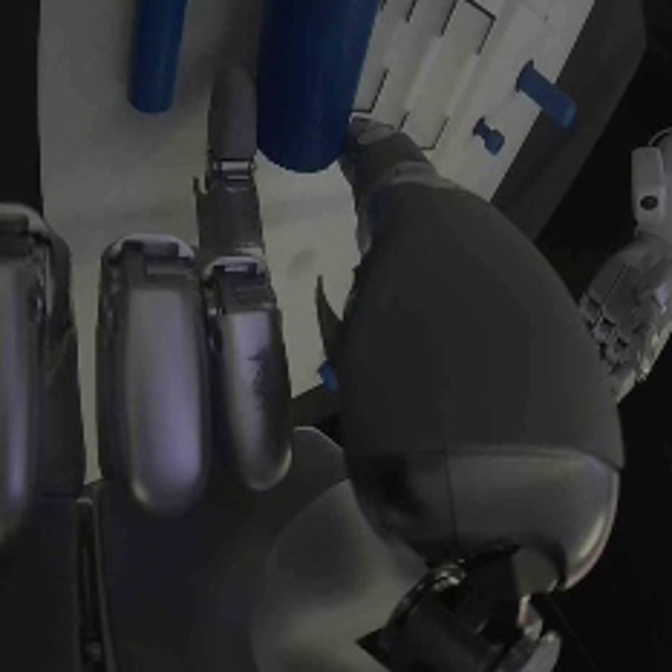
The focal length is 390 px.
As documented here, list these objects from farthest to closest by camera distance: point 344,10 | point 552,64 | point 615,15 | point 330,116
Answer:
1. point 615,15
2. point 552,64
3. point 330,116
4. point 344,10

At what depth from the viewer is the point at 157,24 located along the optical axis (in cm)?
7.9

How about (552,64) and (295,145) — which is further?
(552,64)

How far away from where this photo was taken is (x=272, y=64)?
0.093 m

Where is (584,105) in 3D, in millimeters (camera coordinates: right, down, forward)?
(333, -217, 412)

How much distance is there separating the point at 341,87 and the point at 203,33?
0.160 feet

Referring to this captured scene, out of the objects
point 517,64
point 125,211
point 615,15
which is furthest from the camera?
point 615,15

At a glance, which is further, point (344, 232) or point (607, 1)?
point (607, 1)

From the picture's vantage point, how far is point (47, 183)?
10.1cm

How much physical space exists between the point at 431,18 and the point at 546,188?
476 mm

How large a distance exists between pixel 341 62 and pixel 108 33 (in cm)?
6.9

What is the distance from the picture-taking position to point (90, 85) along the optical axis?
0.293 feet

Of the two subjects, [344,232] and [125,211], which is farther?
[344,232]

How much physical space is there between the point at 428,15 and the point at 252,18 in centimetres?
7.6

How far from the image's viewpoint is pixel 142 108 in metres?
0.093

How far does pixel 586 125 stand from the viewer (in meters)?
0.483

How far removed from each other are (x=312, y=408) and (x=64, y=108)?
406mm

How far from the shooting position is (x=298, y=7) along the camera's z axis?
8.0 centimetres

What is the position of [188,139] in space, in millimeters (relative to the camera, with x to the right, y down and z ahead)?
(-53, -56, 125)

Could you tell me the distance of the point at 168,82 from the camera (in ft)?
0.303

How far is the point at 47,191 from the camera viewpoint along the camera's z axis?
0.337ft

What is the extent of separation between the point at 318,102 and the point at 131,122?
6.4 cm

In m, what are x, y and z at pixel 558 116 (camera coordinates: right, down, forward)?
(0.154, -0.108, 0.221)
